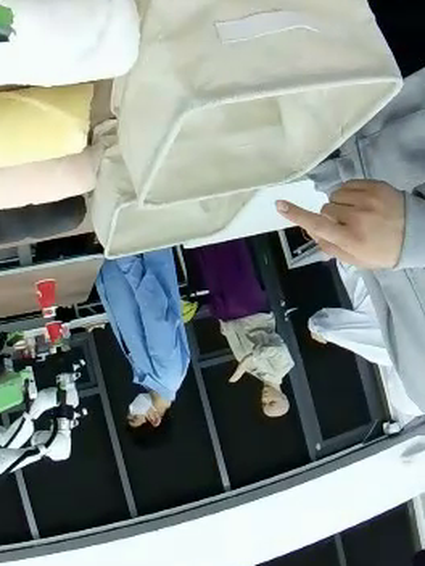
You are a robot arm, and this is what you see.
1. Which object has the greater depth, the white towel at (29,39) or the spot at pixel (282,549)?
The spot at pixel (282,549)
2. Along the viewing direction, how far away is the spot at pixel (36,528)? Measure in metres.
4.08 m
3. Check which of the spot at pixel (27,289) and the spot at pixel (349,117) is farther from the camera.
The spot at pixel (27,289)
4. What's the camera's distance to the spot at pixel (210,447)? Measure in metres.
4.69 m
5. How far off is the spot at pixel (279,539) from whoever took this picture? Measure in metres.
4.41 m
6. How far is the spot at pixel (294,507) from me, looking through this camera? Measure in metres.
4.52 m
